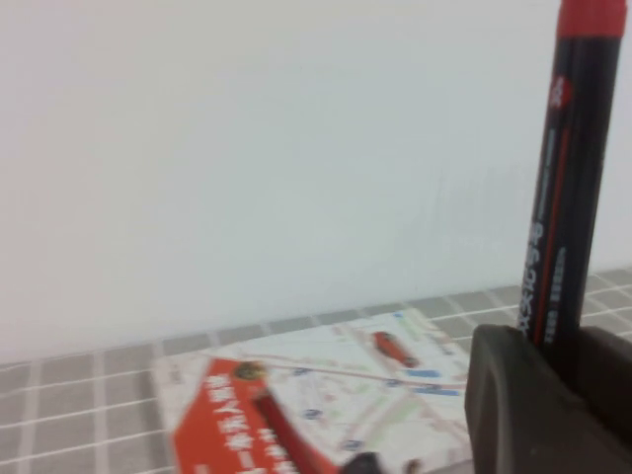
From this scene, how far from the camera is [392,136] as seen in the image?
21.85 inches

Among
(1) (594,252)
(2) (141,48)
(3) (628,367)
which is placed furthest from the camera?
(1) (594,252)

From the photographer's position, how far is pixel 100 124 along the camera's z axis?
47.3 centimetres

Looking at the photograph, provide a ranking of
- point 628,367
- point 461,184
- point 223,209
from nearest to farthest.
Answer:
point 628,367 → point 223,209 → point 461,184

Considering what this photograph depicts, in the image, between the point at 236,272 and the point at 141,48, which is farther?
the point at 236,272

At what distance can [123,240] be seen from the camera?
517 mm

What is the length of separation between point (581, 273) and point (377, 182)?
471 mm

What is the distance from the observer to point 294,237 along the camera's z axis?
56.7 centimetres

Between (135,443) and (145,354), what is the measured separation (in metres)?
0.12

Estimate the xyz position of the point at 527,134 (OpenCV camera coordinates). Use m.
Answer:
(0.217, -0.110, 0.599)

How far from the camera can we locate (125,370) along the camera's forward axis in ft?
1.70

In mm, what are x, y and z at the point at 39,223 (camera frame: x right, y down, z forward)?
(-220, -18, 490)

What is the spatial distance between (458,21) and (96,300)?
15.86 inches

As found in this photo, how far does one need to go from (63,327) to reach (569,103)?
51.6 cm

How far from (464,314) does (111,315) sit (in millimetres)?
341

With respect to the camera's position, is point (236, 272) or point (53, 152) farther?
point (236, 272)

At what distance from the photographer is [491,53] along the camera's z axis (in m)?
0.55

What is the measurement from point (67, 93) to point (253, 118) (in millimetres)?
145

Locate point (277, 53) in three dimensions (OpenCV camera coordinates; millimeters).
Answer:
(-26, -157, 492)

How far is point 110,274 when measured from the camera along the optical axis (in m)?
0.53

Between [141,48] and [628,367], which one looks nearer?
[628,367]

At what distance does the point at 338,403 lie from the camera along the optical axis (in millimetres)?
445

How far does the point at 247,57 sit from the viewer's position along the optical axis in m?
0.49
